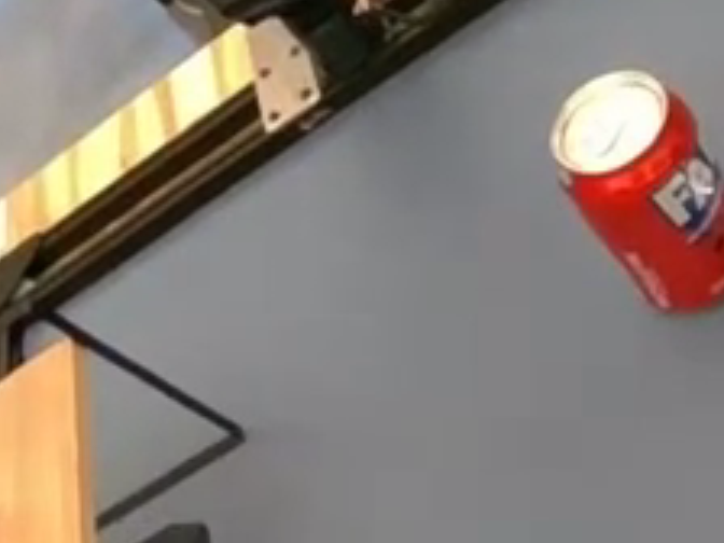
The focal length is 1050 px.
relative depth the surface at (124, 75) wrt the surface at (263, 386): 2.30 meters
measured depth of the surface at (189, 150): 0.89 meters
depth of the surface at (17, 14): 3.70 meters
the surface at (502, 457) camera depth: 0.56 meters
the surface at (379, 515) distance to camera: 0.59 meters
